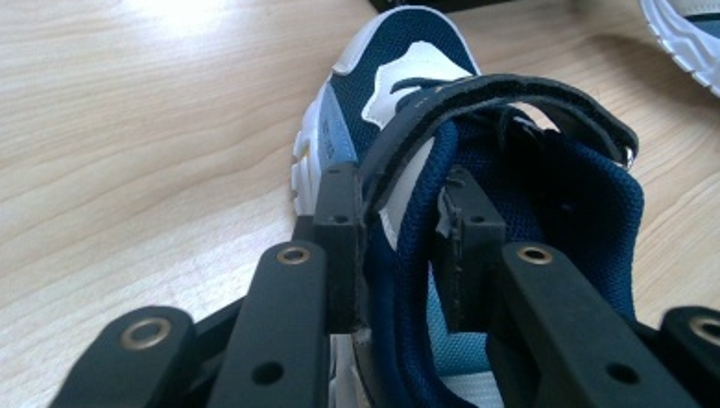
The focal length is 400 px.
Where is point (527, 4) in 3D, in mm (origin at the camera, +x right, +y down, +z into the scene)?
(137, -164, 323)

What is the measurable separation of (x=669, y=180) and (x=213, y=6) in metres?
0.307

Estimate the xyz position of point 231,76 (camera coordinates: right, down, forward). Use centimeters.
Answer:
(-6.7, -6.7, 20.8)

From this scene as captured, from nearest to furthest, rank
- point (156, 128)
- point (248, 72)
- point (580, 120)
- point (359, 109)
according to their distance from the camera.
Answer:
point (580, 120) → point (359, 109) → point (156, 128) → point (248, 72)

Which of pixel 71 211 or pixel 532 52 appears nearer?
pixel 71 211

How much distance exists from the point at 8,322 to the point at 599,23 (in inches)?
17.03

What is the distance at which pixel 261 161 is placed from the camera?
0.618 ft

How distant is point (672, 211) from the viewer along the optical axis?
245 millimetres

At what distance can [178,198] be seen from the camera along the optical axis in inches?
6.67

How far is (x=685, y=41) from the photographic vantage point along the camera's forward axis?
282 millimetres

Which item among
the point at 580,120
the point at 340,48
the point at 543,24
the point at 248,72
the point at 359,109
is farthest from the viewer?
the point at 543,24

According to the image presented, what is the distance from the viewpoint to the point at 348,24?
0.252m

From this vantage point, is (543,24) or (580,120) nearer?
(580,120)

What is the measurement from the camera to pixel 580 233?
0.110 m

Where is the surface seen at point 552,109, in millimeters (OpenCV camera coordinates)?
(50, -24, 102)

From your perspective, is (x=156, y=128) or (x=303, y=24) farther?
(x=303, y=24)

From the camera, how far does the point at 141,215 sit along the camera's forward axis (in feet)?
0.532

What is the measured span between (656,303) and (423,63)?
175 mm

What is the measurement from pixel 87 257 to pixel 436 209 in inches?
5.22

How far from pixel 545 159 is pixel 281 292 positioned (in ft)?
0.285

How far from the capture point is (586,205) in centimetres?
10.5

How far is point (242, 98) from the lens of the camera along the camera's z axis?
0.203 meters

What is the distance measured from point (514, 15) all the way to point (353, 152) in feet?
0.831
